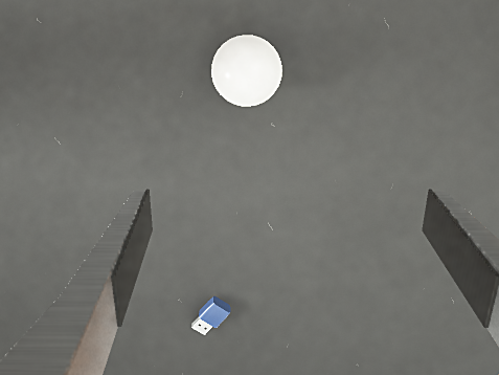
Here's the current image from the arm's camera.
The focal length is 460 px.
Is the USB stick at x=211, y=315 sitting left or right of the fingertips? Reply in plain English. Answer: For alignment with the USB stick at x=211, y=315, the direction of travel is left.
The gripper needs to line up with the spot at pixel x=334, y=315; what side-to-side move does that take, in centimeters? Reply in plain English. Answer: With respect to the gripper tips, the lateral displacement of the spot at pixel x=334, y=315 is 6.0 centimeters right.
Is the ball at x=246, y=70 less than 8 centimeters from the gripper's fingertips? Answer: No
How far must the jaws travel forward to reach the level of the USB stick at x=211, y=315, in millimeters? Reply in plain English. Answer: The forward offset of the USB stick at x=211, y=315 from the gripper's fingertips along the gripper's axis is 174 millimeters.
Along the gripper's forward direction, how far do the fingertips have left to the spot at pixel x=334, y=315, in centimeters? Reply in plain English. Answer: The gripper's remaining advance to be level with the spot at pixel x=334, y=315 is 18.5 centimeters.
